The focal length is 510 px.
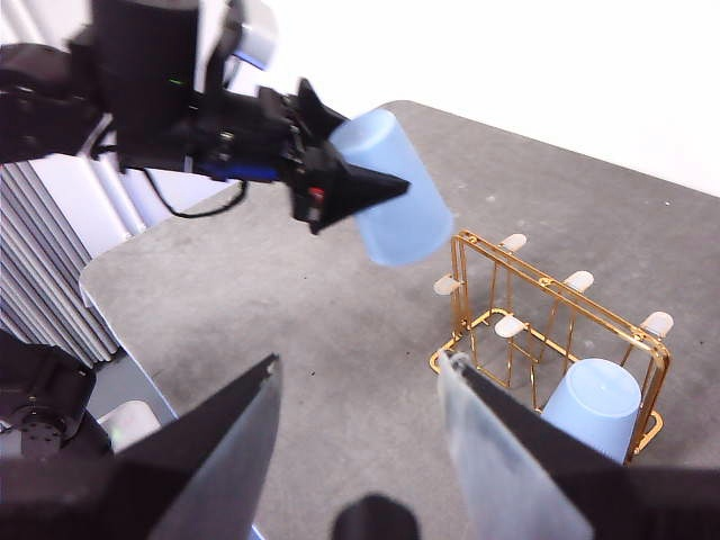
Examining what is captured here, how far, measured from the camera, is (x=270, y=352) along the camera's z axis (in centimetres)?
66.1

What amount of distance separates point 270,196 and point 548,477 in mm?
894

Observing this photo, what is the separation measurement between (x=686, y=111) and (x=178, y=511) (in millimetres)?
860

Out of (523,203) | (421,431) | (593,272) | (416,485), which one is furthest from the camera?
(523,203)

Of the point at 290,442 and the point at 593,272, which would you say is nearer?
the point at 290,442

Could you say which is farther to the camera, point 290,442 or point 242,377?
point 290,442

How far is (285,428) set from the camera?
22.79 inches

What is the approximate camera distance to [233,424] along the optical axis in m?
0.092

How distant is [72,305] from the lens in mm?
1345

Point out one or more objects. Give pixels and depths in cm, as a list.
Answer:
- racked cup (591,405): 39.2 cm
- rack (494,282): 67.3 cm

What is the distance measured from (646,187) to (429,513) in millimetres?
610

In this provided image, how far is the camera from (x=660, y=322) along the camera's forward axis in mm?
432

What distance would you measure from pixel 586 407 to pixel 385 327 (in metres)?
0.312

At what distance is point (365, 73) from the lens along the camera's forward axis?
1168 millimetres

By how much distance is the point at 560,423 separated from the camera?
41.7 cm

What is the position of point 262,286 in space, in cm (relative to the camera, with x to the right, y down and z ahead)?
(-15.9, 2.7, 75.7)

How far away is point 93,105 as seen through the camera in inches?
12.42

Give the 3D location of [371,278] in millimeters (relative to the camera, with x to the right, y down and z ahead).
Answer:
(4, 15, 738)
